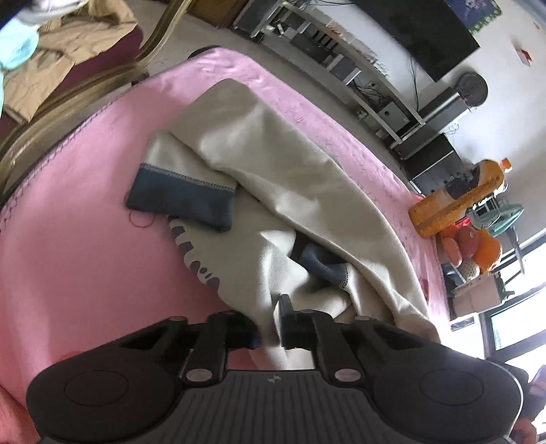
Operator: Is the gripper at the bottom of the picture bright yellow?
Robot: No, it's black
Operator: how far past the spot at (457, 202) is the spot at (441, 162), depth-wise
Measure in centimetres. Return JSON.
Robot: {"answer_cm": 147.2}
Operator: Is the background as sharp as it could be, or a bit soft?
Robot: The background looks a bit soft, with fine details hard to make out.
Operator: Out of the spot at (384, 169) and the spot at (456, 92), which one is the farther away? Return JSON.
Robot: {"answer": "spot at (456, 92)"}
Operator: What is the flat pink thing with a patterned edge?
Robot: A cloth covering the surface
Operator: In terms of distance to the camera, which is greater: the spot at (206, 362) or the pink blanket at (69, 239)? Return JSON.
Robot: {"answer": "pink blanket at (69, 239)"}
